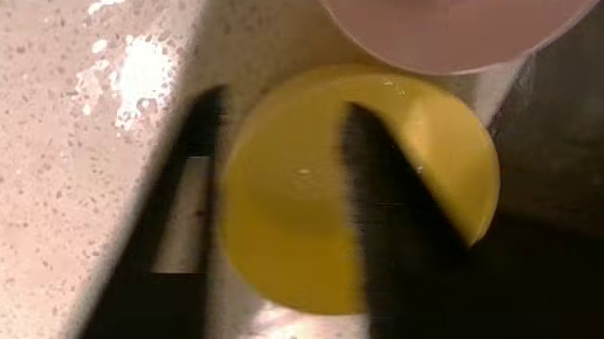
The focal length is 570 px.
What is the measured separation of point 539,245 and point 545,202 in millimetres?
46

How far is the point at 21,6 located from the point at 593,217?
1.976ft

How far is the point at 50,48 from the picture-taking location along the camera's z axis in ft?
0.711

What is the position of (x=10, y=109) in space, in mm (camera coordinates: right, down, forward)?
(-123, -25, 225)

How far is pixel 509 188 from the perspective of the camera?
58.9 centimetres

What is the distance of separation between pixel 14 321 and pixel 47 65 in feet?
0.455

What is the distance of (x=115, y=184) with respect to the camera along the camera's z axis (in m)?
0.251

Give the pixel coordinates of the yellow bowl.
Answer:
[289, 220]

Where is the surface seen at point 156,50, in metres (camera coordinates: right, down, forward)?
(-0.060, -0.049, 0.226)

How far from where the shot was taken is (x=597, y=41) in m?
0.541

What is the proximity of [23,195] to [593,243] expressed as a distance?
57.6 centimetres

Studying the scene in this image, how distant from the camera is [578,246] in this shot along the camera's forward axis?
2.022 feet

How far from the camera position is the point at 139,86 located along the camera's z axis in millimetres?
232

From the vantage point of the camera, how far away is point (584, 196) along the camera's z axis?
62.1 centimetres

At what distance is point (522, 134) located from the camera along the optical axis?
1.864ft
